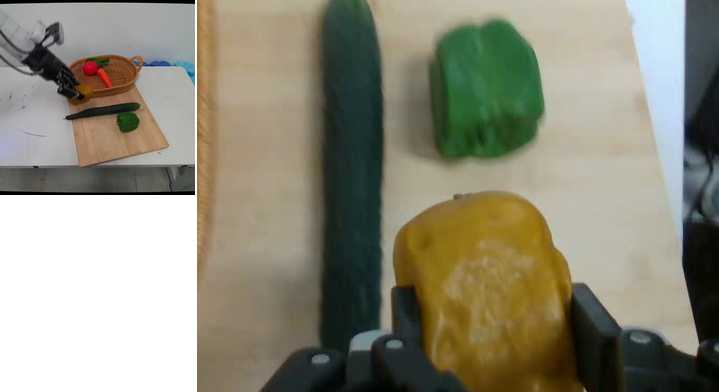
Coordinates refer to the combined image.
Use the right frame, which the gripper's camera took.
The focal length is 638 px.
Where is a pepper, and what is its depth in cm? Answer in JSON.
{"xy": [486, 89], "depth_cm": 38.2}
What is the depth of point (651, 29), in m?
0.483
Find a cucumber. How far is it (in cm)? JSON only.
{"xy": [351, 172], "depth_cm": 38.1}
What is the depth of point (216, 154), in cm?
41.9
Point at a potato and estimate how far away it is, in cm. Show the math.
Position in the image: (492, 299)
Opposite edges: (422, 317), (570, 299)
Apparent size = √((570 - 422)² + (317 - 299)²) = 149 px
Physical size ≈ 4.3 cm
Distance from the camera = focal length × physical size / apparent size = 638 × 4.3 / 149 = 18.4 cm
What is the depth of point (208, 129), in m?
0.335
